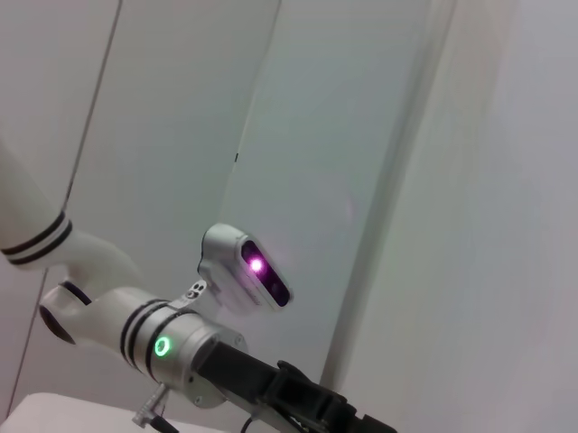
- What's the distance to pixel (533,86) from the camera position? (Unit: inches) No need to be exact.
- About 33in.
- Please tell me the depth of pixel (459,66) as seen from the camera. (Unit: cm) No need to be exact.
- About 112cm.
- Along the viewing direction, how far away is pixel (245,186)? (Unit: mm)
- About 1381mm.
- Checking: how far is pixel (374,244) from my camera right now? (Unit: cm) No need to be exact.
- About 132cm.
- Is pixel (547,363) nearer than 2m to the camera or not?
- Yes.
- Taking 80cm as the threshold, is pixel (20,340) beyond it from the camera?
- Yes.
